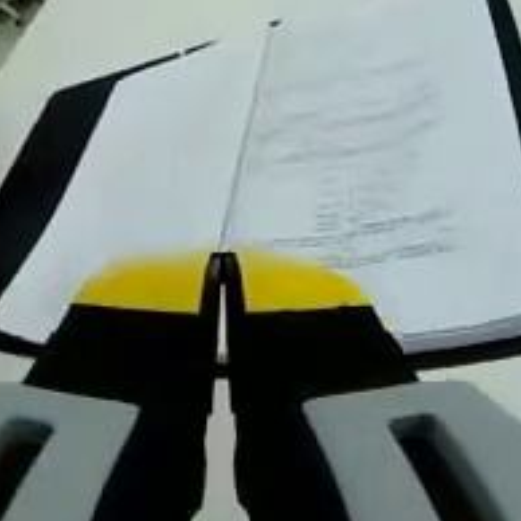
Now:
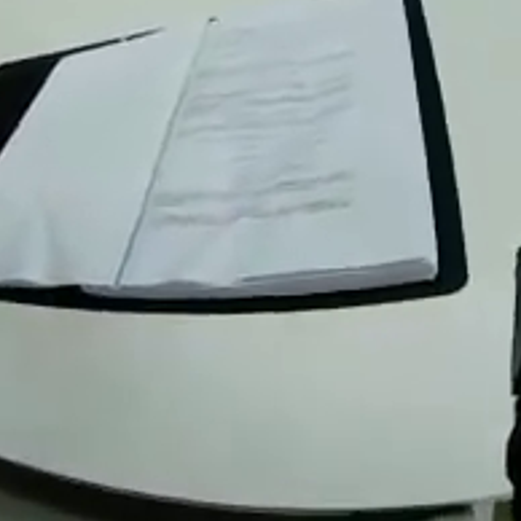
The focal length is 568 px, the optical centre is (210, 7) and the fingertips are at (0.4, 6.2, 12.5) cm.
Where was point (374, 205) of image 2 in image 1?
[476, 246]
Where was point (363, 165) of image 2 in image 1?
[460, 196]
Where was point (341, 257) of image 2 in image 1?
[446, 314]
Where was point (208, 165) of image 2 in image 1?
[285, 206]
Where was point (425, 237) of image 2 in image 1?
out of view
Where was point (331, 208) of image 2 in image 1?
[429, 252]
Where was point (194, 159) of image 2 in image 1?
[270, 200]
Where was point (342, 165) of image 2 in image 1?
[436, 198]
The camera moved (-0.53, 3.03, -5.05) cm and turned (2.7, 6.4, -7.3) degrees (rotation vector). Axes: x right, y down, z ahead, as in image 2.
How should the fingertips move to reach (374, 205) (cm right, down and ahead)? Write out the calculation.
Same point in image 1: (476, 246)
Lens distortion: too large to triangulate
Estimated depth ≈ 29.2 cm
Right of the camera ≈ 9.1 cm
Down from the camera ≈ 11.0 cm
Offset = (right, down, depth) - fingertips = (9.1, 11.0, 29.2) - (0.4, 6.2, 12.5) = (8.7, 4.8, 16.7) cm
Between the fingers? no
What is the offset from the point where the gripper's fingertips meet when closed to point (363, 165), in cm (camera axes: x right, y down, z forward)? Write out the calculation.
Same point in image 1: (460, 196)
Lens distortion: too large to triangulate
Estimated depth ≈ 32.3 cm
Right of the camera ≈ 9.2 cm
Down from the camera ≈ 9.4 cm
Offset = (right, down, depth) - fingertips = (9.2, 9.4, 32.3) - (0.4, 6.2, 12.5) = (8.8, 3.2, 19.8) cm
Between the fingers? no
